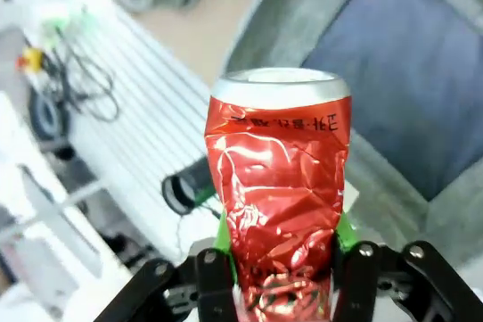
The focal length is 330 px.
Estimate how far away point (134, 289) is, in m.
0.091
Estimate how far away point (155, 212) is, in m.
0.743
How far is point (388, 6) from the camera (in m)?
0.285
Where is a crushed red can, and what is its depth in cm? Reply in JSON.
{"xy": [276, 136], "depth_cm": 10.6}
